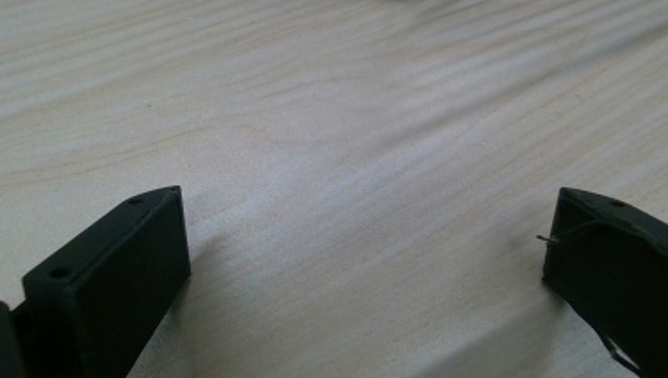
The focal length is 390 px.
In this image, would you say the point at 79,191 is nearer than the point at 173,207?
No

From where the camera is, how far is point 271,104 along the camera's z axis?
12.3cm

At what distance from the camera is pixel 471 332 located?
93 millimetres

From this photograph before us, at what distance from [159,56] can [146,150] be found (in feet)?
0.127

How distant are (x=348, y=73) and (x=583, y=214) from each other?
0.268 feet

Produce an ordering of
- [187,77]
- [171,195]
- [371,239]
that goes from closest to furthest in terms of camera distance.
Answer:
[171,195], [371,239], [187,77]

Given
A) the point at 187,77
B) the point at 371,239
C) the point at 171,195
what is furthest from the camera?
the point at 187,77

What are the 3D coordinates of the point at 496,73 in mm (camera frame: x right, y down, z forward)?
(54, -38, 128)

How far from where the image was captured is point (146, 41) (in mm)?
136

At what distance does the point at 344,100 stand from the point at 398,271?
0.056 metres

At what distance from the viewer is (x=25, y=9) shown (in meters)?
0.144

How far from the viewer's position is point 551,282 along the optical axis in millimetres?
96

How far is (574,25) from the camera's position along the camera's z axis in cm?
13.7

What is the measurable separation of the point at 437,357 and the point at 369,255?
2.9 centimetres

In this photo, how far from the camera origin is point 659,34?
135 millimetres

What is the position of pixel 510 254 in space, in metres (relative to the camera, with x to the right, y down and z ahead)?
(0.046, 0.017, 0.101)

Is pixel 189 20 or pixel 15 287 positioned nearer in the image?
pixel 15 287

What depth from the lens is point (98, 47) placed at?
0.443ft

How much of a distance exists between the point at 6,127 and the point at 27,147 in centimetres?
1.2

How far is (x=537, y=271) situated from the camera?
99 millimetres

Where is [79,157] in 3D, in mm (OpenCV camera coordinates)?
(-77, -9, 115)

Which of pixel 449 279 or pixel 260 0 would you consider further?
pixel 260 0

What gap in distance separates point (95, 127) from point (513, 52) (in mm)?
140
